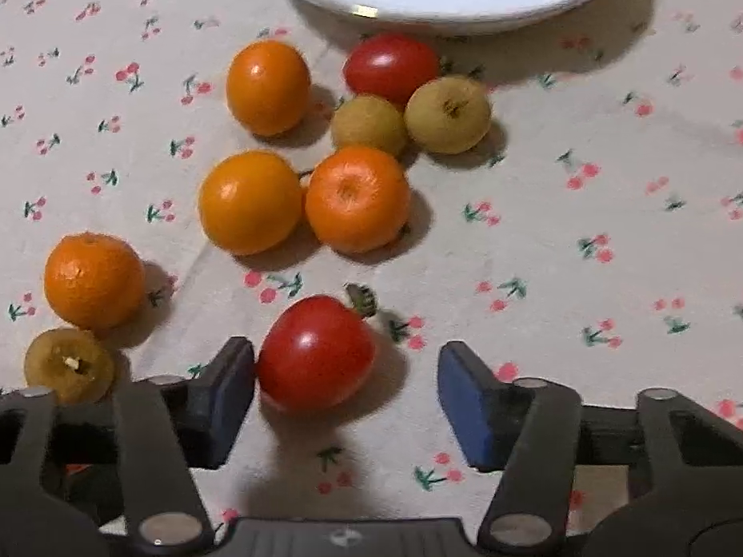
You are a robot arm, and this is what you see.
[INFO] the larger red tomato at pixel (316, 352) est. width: 2.9 cm
